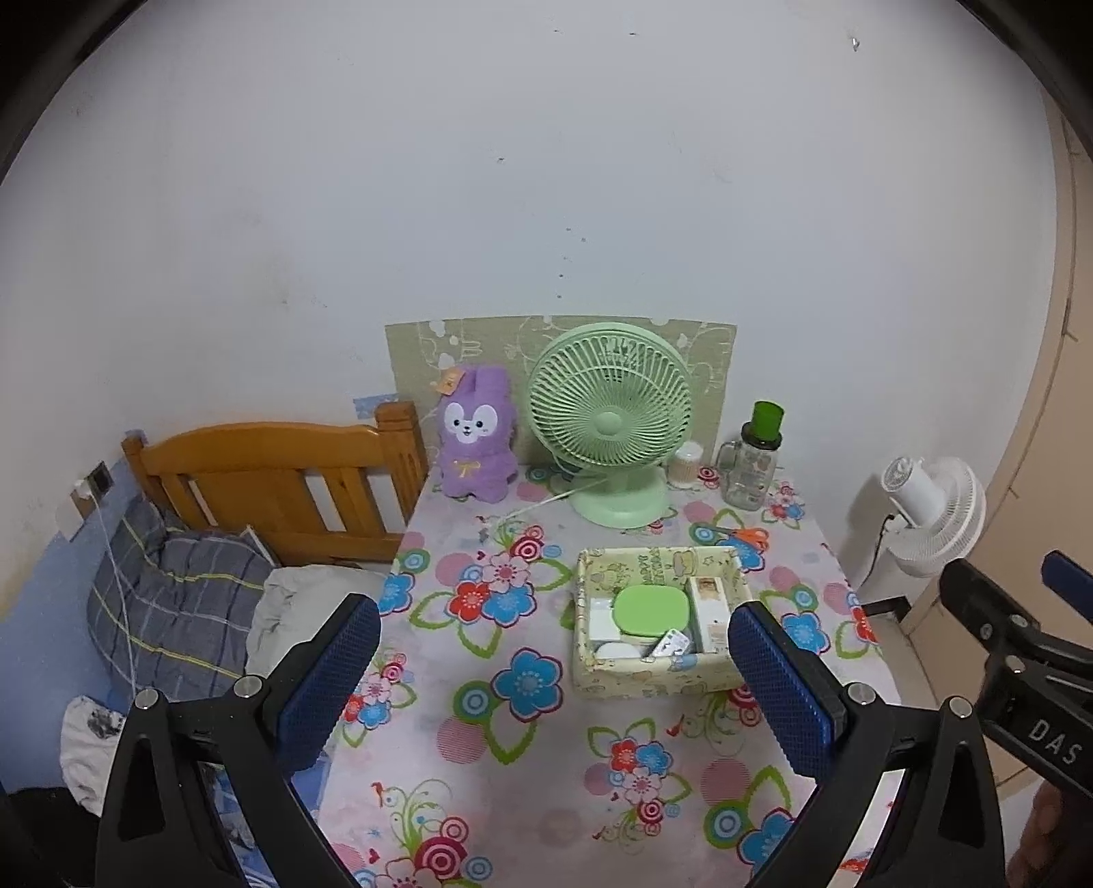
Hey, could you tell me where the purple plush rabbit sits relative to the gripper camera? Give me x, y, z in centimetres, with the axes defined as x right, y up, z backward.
-12.0, 9.9, -65.7

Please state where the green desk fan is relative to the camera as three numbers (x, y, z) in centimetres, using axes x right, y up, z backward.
6.5, 9.9, -47.0

